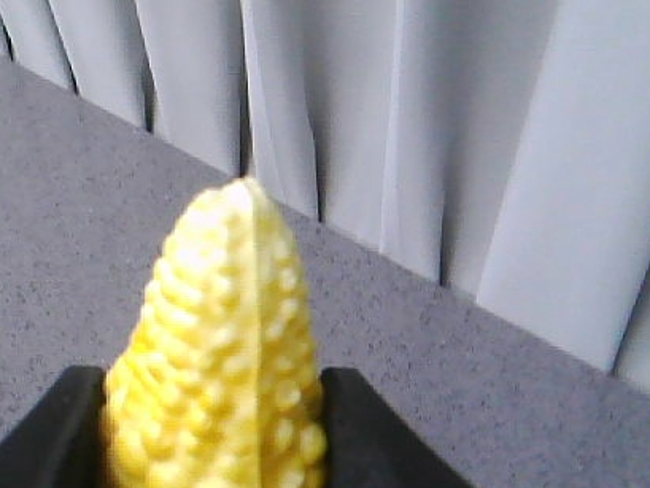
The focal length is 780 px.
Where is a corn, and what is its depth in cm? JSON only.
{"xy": [212, 436], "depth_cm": 9.9}
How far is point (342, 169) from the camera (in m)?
0.629
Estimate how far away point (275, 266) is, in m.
0.101
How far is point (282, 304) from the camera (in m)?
0.101
